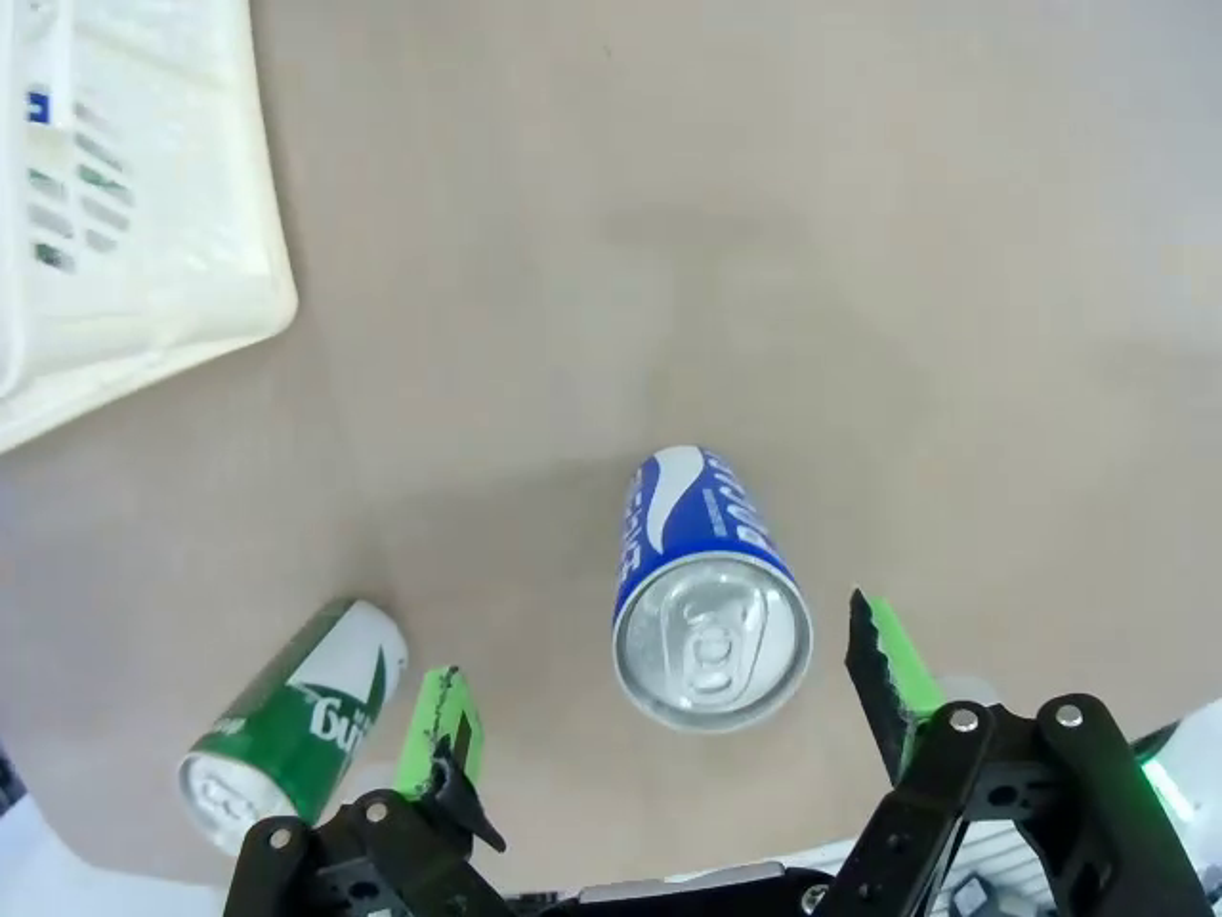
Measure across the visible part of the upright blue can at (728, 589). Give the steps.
Physical size: about 4.7 cm
Opposite edges: (617, 589), (799, 589)
Size in the image = 799 - 617 = 182 px
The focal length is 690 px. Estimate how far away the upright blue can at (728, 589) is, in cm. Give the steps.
Distance = focal length * physical size / size in the image = 690 * 4.7 / 182 = 17.8 cm
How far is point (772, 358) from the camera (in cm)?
28.3
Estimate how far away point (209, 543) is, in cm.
31.4
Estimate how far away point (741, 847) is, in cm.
34.6
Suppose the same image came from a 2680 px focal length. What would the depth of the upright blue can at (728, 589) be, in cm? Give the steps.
Distance = focal length * physical size / size in the image = 2680 * 4.7 / 182 = 69.2 cm
